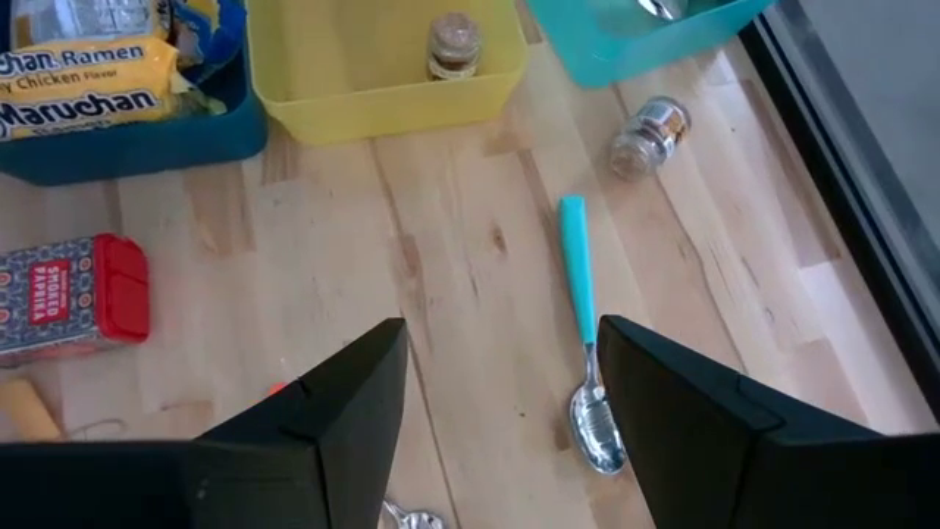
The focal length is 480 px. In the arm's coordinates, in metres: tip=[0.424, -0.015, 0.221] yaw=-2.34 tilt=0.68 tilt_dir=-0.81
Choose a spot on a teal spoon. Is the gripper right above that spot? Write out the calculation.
Teal spoon: pixel (582, 288)
Going straight down, the gripper lands at: (471, 393)
Gap right in the image: about 0.079 m
Gap up in the image: about 0.072 m
Image right, in the arm's axes = (cos(yaw), sin(yaw)) = (cos(-2.34), sin(-2.34)) = (-0.696, -0.718)
Image up, in the arm's axes = (-sin(yaw), cos(yaw)) = (0.718, -0.696)
Move = gap right * image right + gap up * image up = 0.079 * (-0.696, -0.718) + 0.072 * (0.718, -0.696) = (-0.003, -0.107) m
Target = tip + move = (0.424, -0.015) + (-0.003, -0.107) = (0.421, -0.122) m
Distance to move = sqrt((-0.003)^2 + (-0.107)^2) = 0.107 m
Lined up (within 0.02 m)? 0.107 >= 0.02, so no
